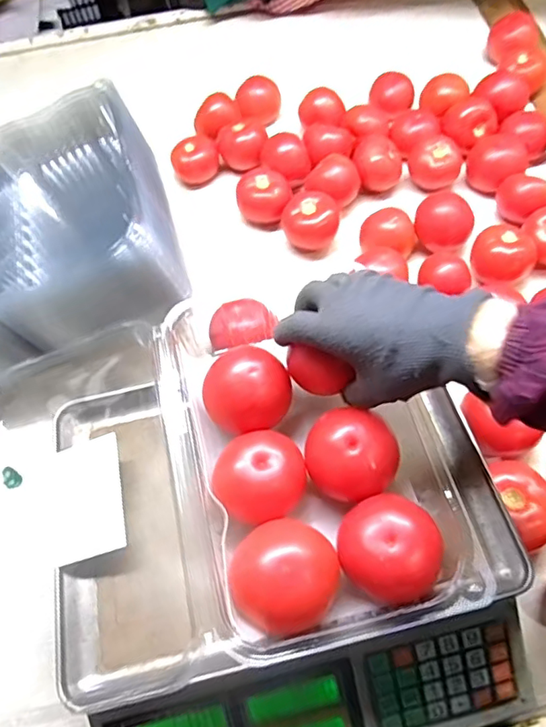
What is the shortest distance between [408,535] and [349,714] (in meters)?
0.160

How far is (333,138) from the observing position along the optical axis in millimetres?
742

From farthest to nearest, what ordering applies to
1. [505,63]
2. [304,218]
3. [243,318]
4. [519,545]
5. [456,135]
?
[505,63], [456,135], [304,218], [243,318], [519,545]

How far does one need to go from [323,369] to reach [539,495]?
0.236 metres

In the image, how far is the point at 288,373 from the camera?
428 millimetres

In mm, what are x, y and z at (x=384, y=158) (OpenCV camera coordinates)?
(149, -275, 721)

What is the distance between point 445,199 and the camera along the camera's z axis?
66.6cm

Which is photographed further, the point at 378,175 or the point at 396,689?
the point at 378,175

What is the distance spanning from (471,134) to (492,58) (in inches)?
10.02

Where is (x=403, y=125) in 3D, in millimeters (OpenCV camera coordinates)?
(189, -347, 783)

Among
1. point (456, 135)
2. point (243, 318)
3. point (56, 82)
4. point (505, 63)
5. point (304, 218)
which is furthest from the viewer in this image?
point (56, 82)

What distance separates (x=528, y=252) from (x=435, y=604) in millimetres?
450

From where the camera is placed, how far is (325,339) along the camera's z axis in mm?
369

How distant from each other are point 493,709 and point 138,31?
1.196 meters

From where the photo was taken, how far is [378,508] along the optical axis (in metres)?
0.373

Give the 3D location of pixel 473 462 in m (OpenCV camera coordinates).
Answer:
(0.158, 0.078, 0.424)

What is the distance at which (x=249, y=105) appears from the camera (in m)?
0.836

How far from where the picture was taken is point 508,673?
40.7cm

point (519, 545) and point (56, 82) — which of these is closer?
point (519, 545)

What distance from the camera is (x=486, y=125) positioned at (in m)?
0.756

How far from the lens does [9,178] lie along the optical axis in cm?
65.2

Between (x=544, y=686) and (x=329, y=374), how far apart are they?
0.330 meters

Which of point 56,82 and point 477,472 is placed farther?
point 56,82
